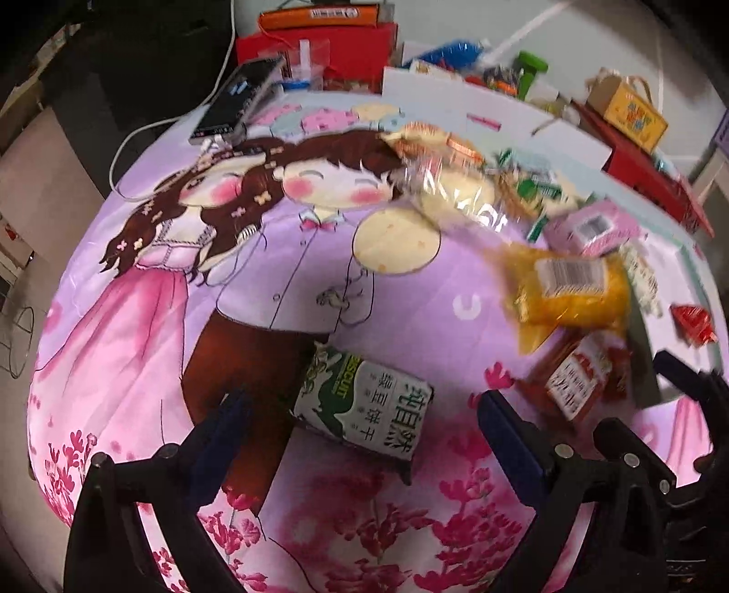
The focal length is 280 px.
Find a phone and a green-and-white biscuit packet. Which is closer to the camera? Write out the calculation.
Phone: pixel (237, 98), depth ≈ 24.1 cm
Green-and-white biscuit packet: pixel (365, 406), depth ≈ 12.3 cm
Comparison: 12.3 < 24.1
Closer to the camera: green-and-white biscuit packet
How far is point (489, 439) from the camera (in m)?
0.097
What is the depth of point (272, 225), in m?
0.192
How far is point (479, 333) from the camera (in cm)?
16.7
